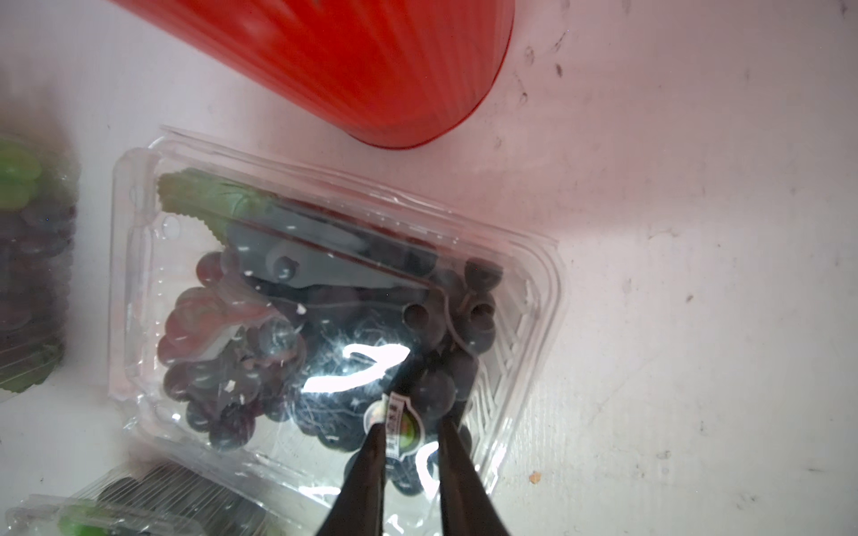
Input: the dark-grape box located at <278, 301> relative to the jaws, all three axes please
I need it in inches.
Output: Shift 2.1 inches to the left, 1.0 inches up and 1.4 inches forward.
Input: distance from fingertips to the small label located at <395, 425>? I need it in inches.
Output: My estimate: 0.6 inches.
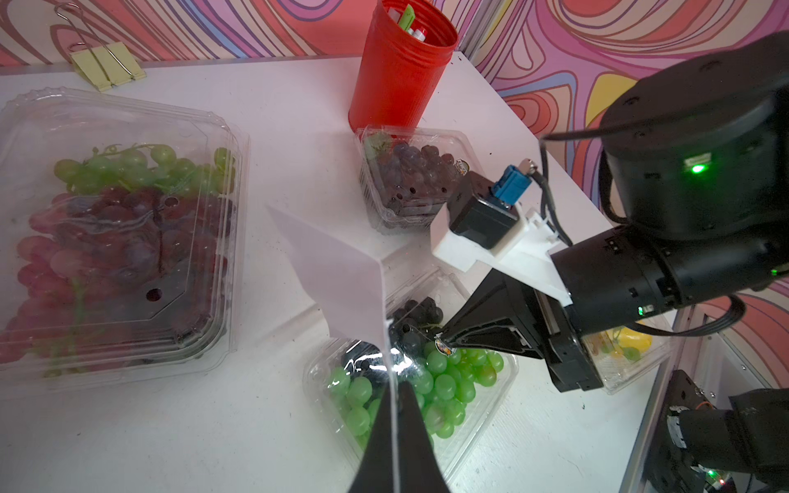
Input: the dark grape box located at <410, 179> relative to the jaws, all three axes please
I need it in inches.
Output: Shift 0.7 inches to the right, 0.1 inches up and 10.2 inches forward.
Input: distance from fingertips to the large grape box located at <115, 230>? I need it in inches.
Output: My estimate: 9.2 inches.
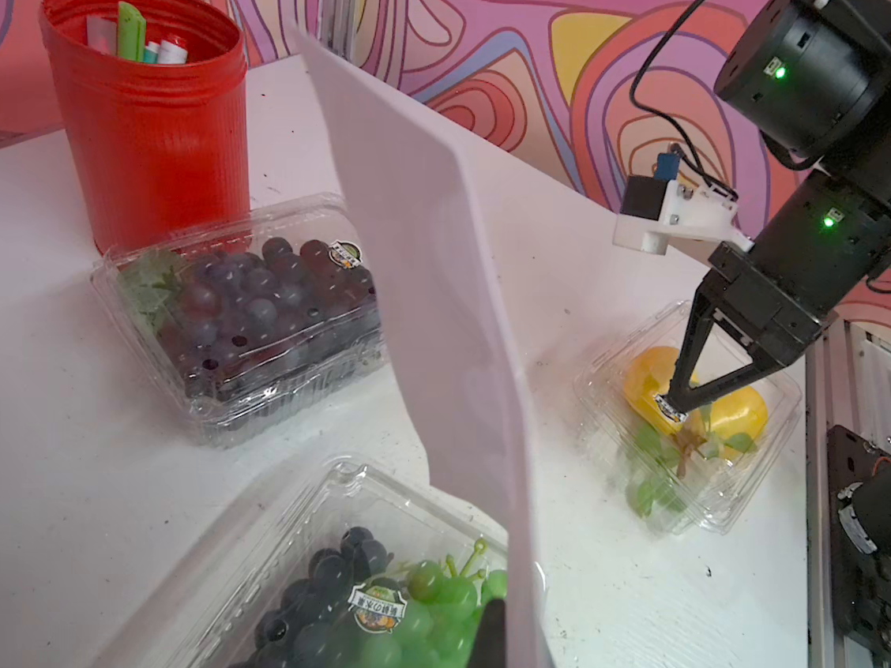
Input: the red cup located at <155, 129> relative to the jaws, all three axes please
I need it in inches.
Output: Shift 8.3 inches to the left, 1.8 inches up and 10.9 inches forward.
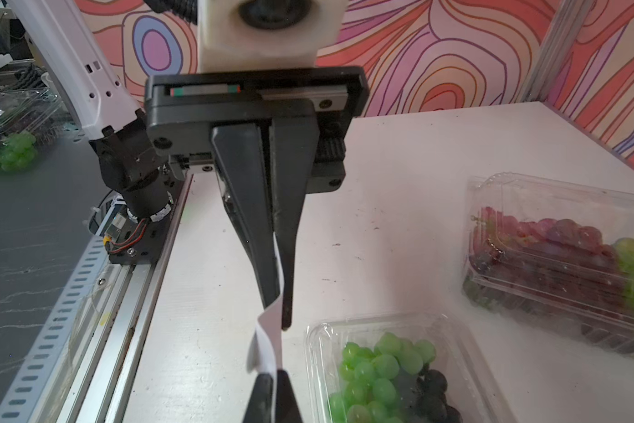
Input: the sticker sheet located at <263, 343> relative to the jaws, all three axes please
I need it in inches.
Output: Shift 0.2 inches to the left, 0.4 inches up and 0.3 inches forward.
